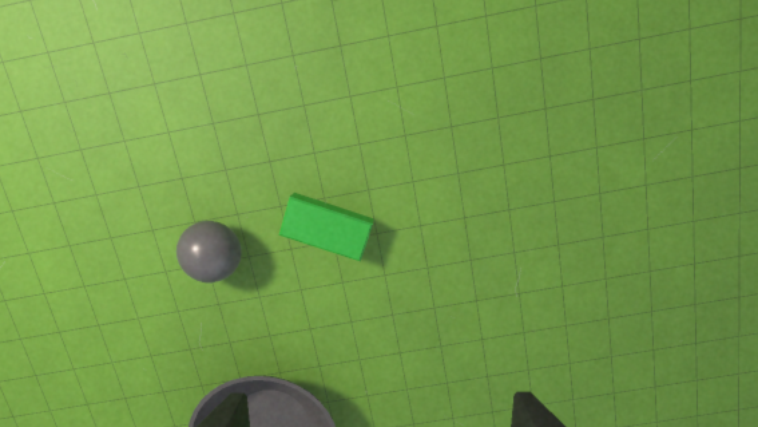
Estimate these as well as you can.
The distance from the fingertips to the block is 22 cm.
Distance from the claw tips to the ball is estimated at 23 cm.
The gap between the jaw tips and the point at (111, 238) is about 30 cm.
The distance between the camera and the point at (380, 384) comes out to 40 cm.
